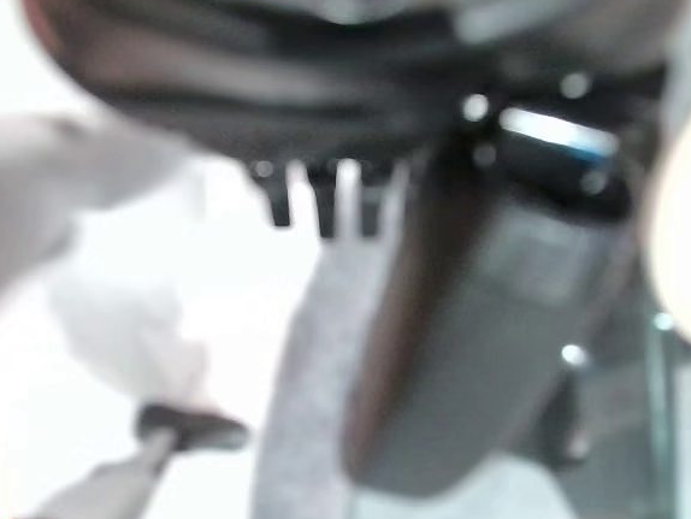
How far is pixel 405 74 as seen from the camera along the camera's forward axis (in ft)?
0.16

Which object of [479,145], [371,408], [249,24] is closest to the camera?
[249,24]

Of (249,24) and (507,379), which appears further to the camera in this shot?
(507,379)

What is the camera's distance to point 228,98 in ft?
0.17

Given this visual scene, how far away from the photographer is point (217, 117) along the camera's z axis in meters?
0.06

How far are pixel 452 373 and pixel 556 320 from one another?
2.5cm

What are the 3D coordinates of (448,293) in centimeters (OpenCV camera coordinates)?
(1.9, 0.6, 6.5)

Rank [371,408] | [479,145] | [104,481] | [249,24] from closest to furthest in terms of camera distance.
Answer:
1. [249,24]
2. [479,145]
3. [371,408]
4. [104,481]

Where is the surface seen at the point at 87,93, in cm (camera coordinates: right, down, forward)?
(-4.4, -2.9, 6.5)

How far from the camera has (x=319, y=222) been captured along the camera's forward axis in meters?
0.15

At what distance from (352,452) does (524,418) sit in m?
0.06

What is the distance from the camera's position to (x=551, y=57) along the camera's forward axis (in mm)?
46

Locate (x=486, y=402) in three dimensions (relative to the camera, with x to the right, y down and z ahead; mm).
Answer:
(31, 31, 79)

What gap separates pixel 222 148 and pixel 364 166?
28 mm

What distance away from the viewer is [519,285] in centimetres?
6.0

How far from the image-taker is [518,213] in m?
0.06

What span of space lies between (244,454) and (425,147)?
24.15 inches

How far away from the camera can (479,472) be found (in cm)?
9.6

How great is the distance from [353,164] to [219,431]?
594 mm

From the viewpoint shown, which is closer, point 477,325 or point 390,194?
point 477,325

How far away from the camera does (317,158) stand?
6.9cm

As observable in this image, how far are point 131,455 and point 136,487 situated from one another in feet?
0.26

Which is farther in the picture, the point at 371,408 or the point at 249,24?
the point at 371,408
